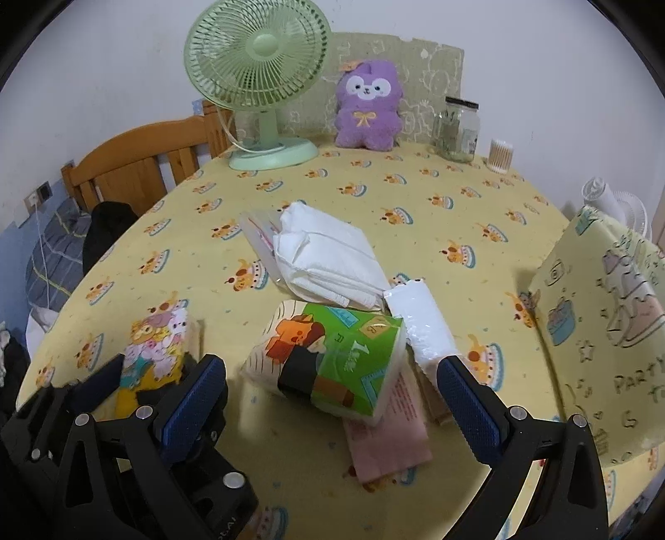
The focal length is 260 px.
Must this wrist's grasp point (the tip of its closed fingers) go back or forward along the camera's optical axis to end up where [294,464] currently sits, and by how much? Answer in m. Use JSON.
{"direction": "back", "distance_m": 0.026}

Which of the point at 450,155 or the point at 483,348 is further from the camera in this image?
the point at 450,155

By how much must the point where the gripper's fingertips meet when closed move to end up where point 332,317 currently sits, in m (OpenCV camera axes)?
(0.000, -0.020, 0.001)

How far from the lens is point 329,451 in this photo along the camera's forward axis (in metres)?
0.11

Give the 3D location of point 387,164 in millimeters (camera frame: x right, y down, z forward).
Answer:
(98, -205, 396)

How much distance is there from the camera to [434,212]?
0.907ft

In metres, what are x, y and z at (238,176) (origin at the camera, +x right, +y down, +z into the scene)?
(-0.150, -0.177, 0.373)

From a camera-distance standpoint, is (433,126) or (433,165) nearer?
(433,165)

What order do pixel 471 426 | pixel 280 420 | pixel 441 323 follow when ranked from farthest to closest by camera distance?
pixel 441 323 > pixel 280 420 > pixel 471 426

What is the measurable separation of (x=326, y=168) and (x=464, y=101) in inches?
12.55

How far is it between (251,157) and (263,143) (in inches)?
1.91

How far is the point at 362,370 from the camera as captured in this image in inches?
4.19

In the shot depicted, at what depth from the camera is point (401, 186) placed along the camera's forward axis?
33.0cm

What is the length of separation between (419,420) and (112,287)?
0.29 meters

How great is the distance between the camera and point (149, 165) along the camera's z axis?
599 mm

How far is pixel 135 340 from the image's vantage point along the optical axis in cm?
12.7

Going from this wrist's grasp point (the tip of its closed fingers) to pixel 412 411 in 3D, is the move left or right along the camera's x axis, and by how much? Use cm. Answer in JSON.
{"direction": "right", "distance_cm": 4.1}

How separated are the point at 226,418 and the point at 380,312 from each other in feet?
0.39

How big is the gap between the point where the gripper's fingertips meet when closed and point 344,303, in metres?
0.03

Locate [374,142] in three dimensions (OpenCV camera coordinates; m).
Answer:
(0.087, -0.282, 0.447)

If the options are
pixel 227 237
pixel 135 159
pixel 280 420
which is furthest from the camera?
pixel 135 159

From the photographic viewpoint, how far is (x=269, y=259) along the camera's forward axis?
18.8cm

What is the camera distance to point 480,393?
0.248 feet

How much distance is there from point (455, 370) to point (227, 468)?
0.10m

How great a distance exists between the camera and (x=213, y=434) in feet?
0.28

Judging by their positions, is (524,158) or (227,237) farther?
(524,158)

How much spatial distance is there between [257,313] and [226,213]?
6.59 inches
